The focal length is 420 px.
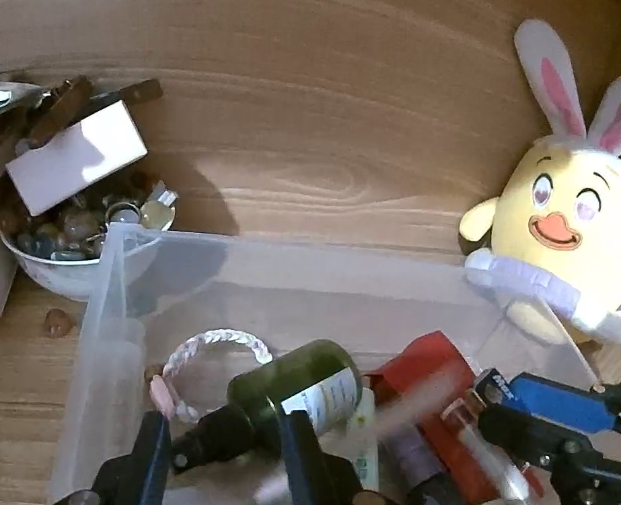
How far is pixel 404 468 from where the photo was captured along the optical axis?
0.17m

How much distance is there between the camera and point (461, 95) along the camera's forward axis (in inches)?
12.64

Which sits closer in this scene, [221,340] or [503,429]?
[503,429]

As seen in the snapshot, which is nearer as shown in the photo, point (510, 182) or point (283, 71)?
point (283, 71)

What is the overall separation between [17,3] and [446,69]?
1.019 ft

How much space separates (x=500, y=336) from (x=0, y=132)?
332 mm

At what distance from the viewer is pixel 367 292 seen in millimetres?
226

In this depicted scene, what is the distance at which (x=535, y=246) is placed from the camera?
30.0 cm

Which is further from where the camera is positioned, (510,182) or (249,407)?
(510,182)

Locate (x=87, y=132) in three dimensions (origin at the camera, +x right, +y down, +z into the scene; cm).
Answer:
(-10.9, -6.6, 18.2)

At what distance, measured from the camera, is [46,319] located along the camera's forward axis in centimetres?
20.5

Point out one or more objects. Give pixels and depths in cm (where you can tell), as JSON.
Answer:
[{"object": "bracelet", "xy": [221, 343]}, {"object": "storage bin", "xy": [120, 315]}, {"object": "dropper bottle", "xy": [295, 390], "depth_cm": 16.4}]

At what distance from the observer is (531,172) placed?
322 mm

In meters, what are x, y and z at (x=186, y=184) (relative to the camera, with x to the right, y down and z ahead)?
(-0.089, -0.051, 0.291)

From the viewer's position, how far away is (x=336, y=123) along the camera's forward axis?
0.30 metres

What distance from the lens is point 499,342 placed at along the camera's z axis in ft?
0.89

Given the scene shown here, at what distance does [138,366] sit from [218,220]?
155 millimetres

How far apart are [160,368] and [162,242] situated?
0.213 feet
